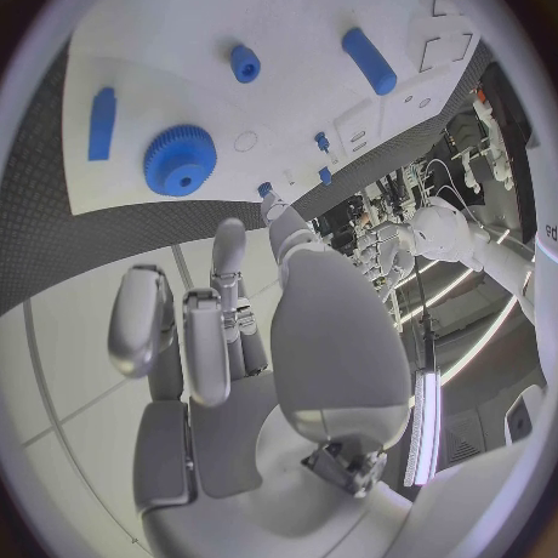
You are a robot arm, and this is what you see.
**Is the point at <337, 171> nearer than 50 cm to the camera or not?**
yes

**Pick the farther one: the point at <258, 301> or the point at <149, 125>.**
the point at <258, 301>

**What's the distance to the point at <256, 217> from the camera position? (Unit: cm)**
36.6 cm

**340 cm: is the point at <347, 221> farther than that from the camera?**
no

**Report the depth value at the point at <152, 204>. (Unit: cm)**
13.7 cm

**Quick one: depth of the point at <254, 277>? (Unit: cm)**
128.8 cm

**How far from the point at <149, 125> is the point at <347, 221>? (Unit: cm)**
193.4 cm

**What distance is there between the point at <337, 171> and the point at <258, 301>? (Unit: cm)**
111.2 cm

